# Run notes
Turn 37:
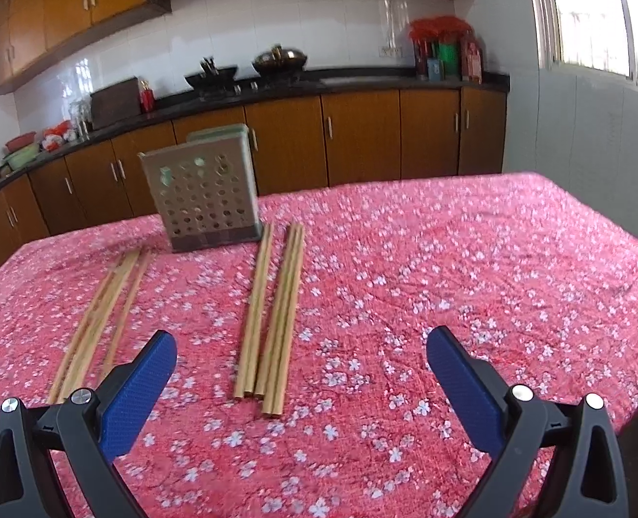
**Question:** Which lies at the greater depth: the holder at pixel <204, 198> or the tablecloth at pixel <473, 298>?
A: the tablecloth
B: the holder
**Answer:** B

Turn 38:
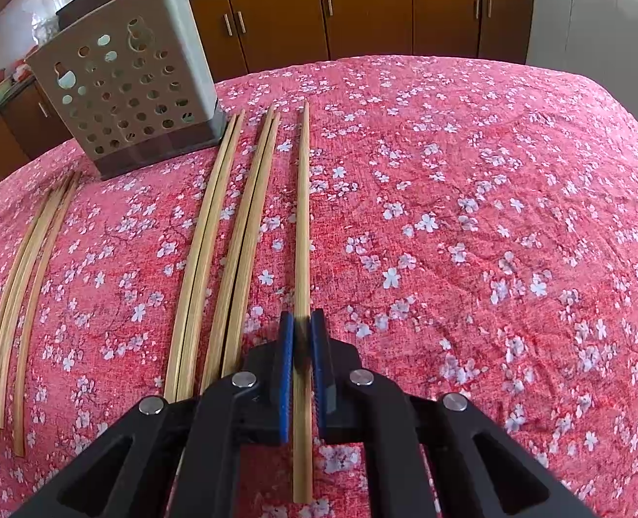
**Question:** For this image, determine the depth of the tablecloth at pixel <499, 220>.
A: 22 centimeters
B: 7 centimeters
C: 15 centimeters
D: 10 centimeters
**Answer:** C

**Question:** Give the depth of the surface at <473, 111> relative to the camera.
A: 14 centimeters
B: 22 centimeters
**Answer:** B

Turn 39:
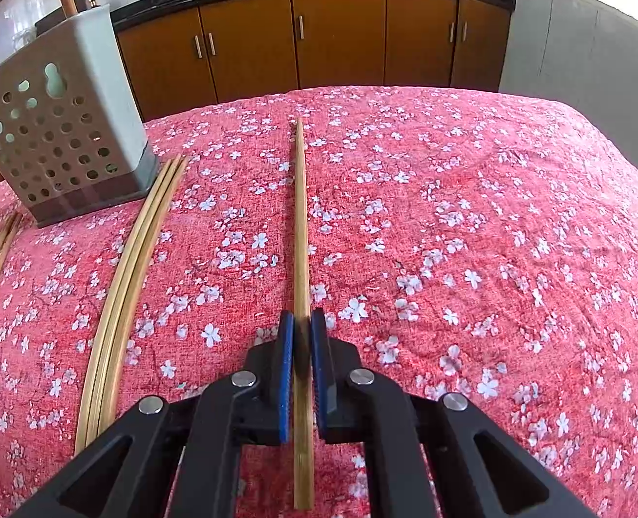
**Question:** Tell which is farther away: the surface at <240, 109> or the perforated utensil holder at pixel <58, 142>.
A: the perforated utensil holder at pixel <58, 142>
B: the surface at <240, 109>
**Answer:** B

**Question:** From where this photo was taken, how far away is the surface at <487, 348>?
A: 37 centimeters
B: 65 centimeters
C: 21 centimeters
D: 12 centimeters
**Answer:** D

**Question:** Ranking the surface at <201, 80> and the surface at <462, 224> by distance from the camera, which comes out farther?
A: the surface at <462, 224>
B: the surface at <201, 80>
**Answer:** B

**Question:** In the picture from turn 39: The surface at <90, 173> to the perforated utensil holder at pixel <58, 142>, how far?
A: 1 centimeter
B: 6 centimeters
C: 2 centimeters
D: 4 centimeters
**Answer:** D

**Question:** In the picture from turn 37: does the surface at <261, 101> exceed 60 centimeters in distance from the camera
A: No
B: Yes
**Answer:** B

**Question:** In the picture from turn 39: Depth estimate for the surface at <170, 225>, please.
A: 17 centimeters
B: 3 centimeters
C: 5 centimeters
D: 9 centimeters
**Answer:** A

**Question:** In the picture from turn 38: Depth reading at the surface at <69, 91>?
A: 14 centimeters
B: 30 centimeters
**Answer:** A

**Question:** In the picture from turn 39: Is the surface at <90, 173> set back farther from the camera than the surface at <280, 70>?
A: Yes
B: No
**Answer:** B

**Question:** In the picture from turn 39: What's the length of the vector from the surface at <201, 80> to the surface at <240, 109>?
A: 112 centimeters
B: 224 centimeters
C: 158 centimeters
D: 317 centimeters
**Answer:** A

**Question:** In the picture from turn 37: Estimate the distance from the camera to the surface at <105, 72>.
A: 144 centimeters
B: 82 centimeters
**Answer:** A

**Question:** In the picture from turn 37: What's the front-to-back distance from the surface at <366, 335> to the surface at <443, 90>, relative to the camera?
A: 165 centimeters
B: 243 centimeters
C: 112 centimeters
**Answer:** C

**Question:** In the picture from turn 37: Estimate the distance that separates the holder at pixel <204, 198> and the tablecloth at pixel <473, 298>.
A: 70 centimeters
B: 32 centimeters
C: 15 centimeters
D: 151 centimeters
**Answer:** B

